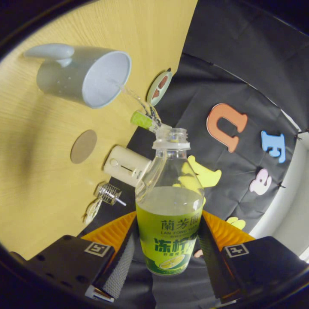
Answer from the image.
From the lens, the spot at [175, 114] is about 75.9 cm away.
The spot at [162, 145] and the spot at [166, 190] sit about 4.0 cm from each other.
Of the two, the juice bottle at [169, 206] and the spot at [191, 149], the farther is the spot at [191, 149].
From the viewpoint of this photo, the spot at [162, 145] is 10.9 cm away.
